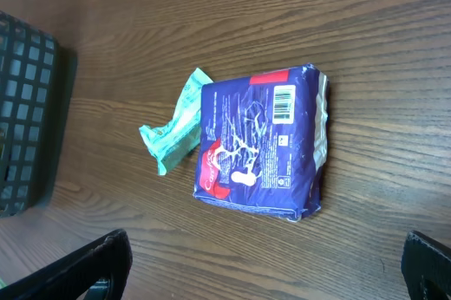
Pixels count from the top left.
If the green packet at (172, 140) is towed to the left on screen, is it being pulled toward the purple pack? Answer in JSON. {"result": "no"}
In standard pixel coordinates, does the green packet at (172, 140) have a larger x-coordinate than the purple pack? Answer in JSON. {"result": "no"}
